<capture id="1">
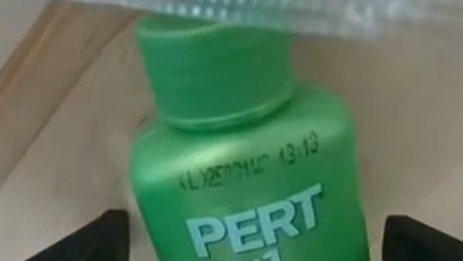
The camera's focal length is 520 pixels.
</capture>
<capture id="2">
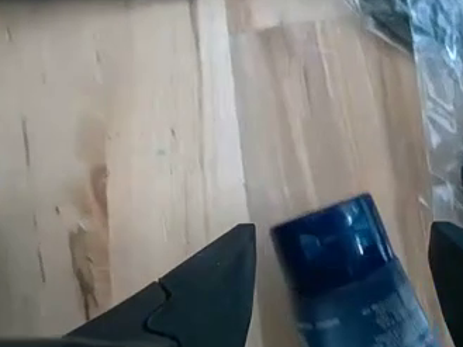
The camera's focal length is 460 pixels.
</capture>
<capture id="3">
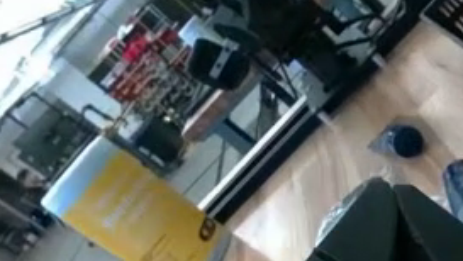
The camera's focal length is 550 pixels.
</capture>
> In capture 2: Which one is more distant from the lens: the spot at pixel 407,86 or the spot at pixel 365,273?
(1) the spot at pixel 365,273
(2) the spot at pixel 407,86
(2) the spot at pixel 407,86
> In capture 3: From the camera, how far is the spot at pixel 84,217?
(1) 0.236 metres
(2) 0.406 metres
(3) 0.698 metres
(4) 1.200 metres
(3) 0.698 metres
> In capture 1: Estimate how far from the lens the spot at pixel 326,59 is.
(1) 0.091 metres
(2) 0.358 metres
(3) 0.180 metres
(1) 0.091 metres
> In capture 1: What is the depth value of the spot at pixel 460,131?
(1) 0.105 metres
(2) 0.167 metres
(1) 0.105 metres
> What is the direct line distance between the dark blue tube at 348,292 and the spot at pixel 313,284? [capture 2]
0.008 metres
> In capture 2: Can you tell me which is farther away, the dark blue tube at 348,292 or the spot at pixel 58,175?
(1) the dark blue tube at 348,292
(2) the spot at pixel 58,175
(2) the spot at pixel 58,175
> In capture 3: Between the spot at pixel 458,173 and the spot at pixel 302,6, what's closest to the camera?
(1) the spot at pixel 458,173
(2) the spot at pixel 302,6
(1) the spot at pixel 458,173
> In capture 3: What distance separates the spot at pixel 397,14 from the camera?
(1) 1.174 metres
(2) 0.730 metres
(2) 0.730 metres
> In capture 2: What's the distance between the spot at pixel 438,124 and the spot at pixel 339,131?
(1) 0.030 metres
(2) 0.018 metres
(1) 0.030 metres
